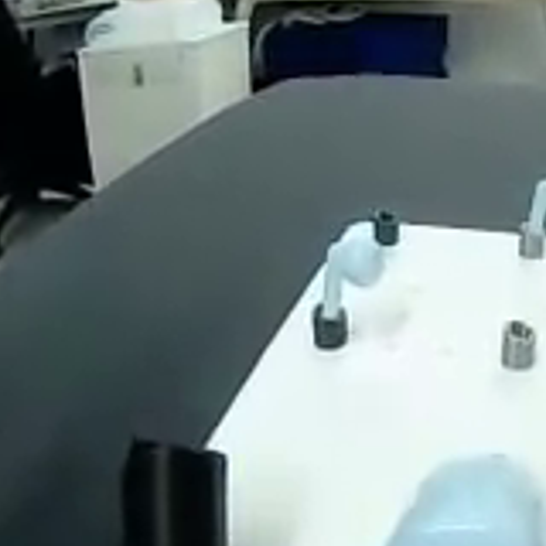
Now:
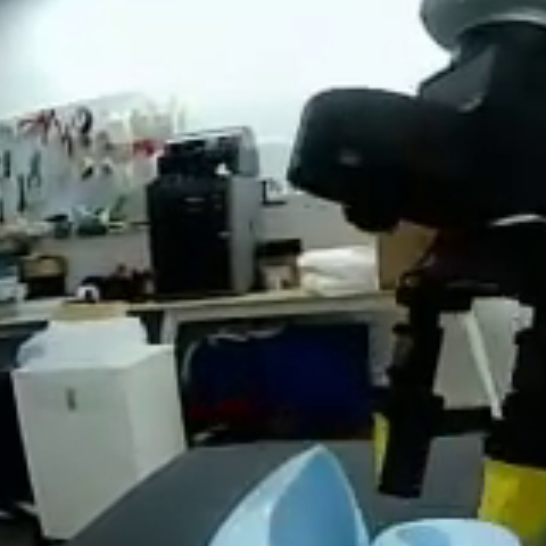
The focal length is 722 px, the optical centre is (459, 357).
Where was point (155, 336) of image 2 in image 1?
[229, 13]
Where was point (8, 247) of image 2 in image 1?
out of view
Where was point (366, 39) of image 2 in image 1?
out of view
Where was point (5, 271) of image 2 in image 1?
out of view
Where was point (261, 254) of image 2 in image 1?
out of view
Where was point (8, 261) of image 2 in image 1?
out of view
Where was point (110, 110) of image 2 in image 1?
out of view
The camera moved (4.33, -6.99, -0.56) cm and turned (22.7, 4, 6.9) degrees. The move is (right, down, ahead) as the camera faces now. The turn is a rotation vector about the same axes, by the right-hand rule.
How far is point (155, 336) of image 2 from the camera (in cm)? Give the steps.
Same point in image 1: (229, 13)
Lens distortion: too large to triangulate
Estimated depth ≈ 262.5 cm
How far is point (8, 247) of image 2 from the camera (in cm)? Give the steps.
Same point in image 1: out of view, so can't triangulate
Estimated depth ≈ 306.3 cm
